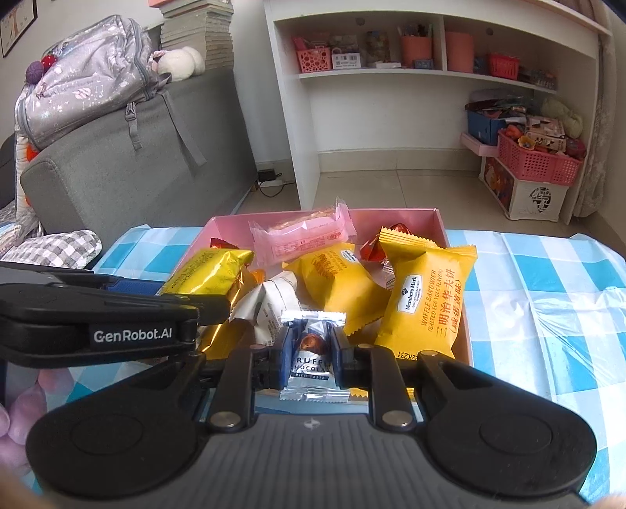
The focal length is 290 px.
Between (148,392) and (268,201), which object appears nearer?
(148,392)

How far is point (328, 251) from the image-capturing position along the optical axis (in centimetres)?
24.1

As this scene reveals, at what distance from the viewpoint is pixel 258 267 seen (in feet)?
0.892

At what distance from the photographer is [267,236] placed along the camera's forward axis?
0.865ft

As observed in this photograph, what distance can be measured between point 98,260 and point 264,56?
3.020 feet

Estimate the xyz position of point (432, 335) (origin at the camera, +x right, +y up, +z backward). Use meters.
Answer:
(0.065, -0.037, -0.142)

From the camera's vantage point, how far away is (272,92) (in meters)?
0.961

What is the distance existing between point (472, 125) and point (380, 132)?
1.254 feet

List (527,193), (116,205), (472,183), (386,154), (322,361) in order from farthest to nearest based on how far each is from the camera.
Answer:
1. (386,154)
2. (472,183)
3. (527,193)
4. (116,205)
5. (322,361)

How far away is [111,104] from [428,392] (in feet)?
2.063

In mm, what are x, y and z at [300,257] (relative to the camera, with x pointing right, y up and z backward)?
(-8, 8, -255)

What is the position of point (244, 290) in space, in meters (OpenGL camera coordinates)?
(-0.055, -0.020, -0.237)

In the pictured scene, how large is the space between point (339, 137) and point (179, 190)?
0.723m

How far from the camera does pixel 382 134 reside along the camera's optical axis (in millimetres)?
1081

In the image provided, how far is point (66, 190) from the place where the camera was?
0.345 m

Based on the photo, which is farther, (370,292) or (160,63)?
(160,63)

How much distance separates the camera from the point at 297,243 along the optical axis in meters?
0.268

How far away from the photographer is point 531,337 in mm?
192

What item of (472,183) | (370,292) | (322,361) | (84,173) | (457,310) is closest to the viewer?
(322,361)

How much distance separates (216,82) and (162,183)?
43.9 cm

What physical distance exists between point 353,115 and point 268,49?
0.428m

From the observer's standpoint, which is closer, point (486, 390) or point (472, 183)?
point (486, 390)

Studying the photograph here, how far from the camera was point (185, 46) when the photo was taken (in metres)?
0.650
